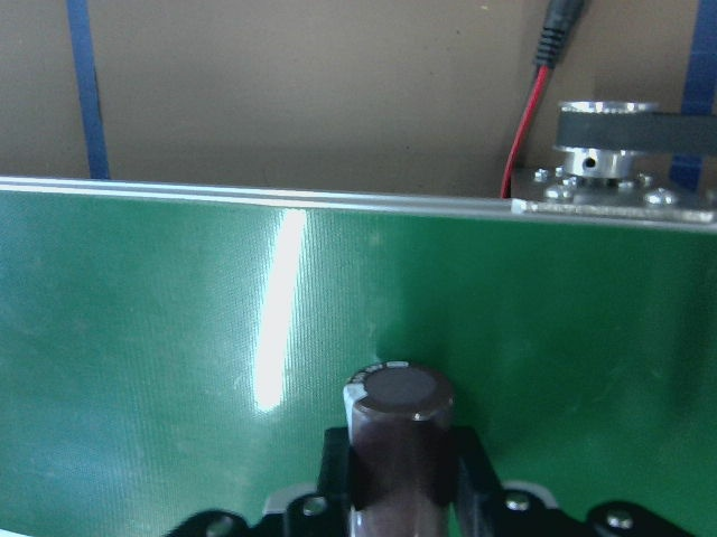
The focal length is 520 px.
The point at x=416, y=215 or the point at x=418, y=131: which one is nearer the camera? Answer: the point at x=416, y=215
Point to the green conveyor belt. Answer: x=169, y=337
Find the capacitor and give the pixel. Answer: x=400, y=425
Report the depth value at the point at x=11, y=47. Report lengths in meters. Answer: 0.232 meters
